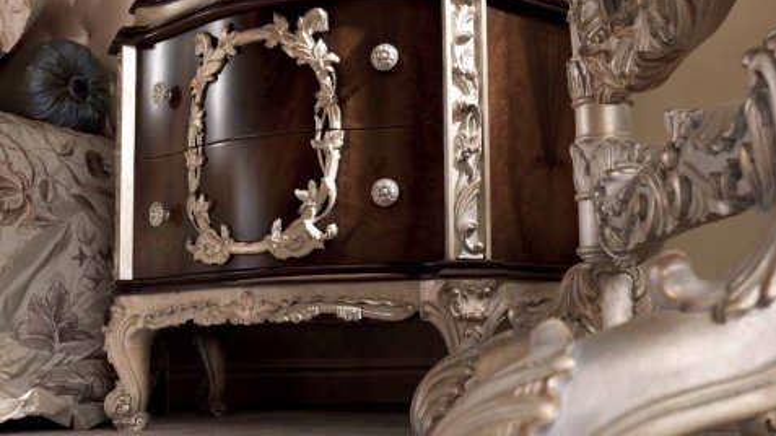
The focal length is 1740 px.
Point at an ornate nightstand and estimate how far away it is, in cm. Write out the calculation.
Position in the image: (340, 147)
Endpoints: (121, 230), (570, 54)
Span in pixels = sqrt((570 - 121)^2 + (230 - 54)^2) = 482 px
Actual span ≈ 75.7 cm
Distance from the camera = focal length * actual span / span in pixels = 1740 * 75.7 / 482 = 273.3 cm
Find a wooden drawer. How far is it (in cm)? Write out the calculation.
Position in the image: (290, 83)
Endpoints: (137, 106), (440, 47)
Span in pixels = sqrt((440 - 137)^2 + (106 - 47)^2) = 309 px
Actual span ≈ 48.6 cm
Distance from the camera = focal length * actual span / span in pixels = 1740 * 48.6 / 309 = 273.7 cm
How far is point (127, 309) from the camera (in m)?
2.981
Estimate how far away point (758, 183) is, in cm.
149.4
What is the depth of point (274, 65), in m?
2.779
